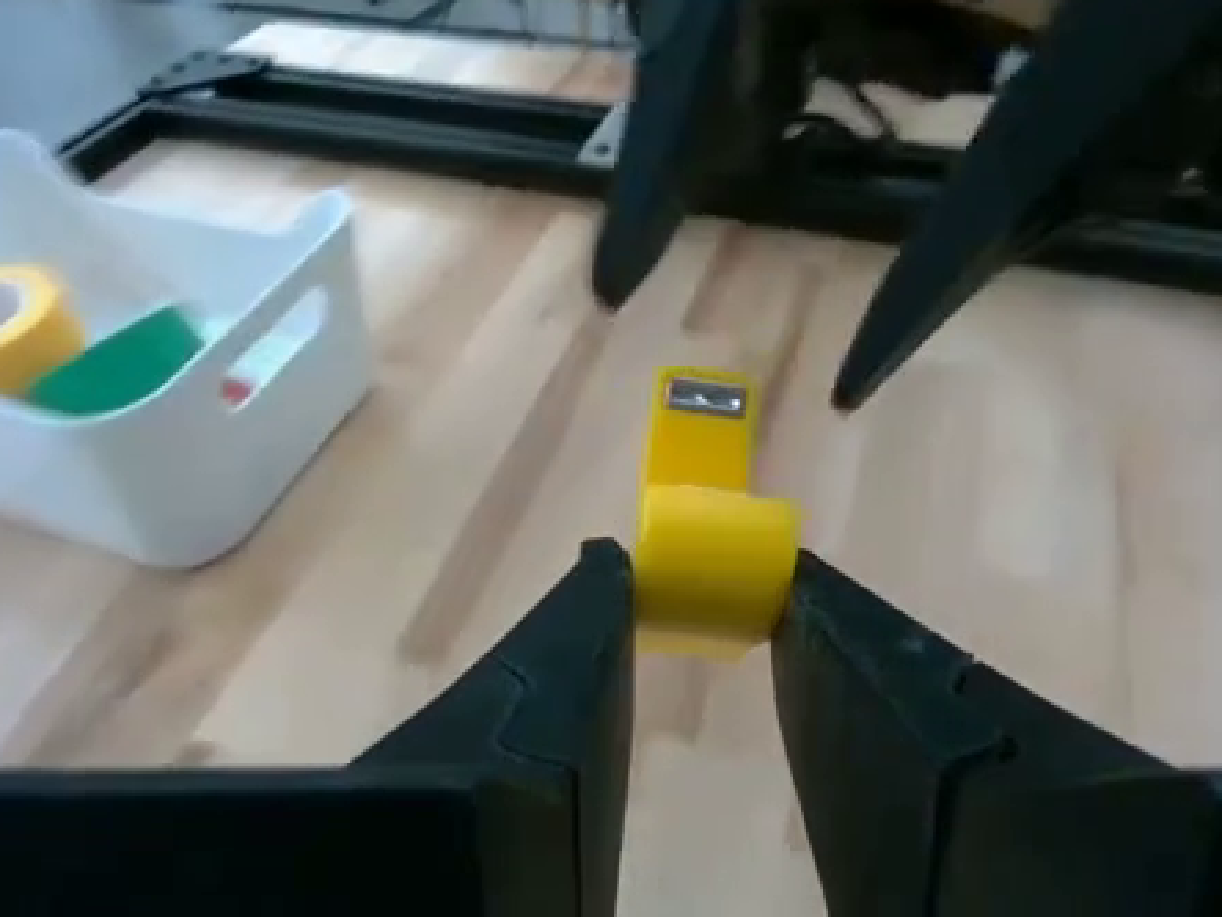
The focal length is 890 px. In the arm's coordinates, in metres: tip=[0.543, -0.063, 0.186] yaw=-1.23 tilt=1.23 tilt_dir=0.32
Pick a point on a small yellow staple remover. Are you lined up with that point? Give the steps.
Small yellow staple remover: pixel (711, 543)
Spot straight below the gripper: (703, 585)
Offset right in the picture: about -0.001 m
Offset up in the picture: about -0.005 m (measured in the arm's xy plane; from this camera angle, the point appears above the landing spot)
Picture right, in the arm's axes = (cos(yaw), sin(yaw)) = (cos(-1.23), sin(-1.23)) = (0.334, -0.942)
Picture up, in the arm's axes = (-sin(yaw), cos(yaw)) = (0.942, 0.334)
Move = offset right * picture right + offset up * picture up = -0.001 * (0.334, -0.942) + (-0.005) * (0.942, 0.334) = (-0.005, -0.001) m
New position = tip + move = (0.543, -0.063) + (-0.005, -0.001) = (0.538, -0.064) m
Distance to move = sqrt((-0.005)^2 + (-0.001)^2) = 0.005 m
Lined up (within 0.02 m)? 0.005 < 0.02, so yes
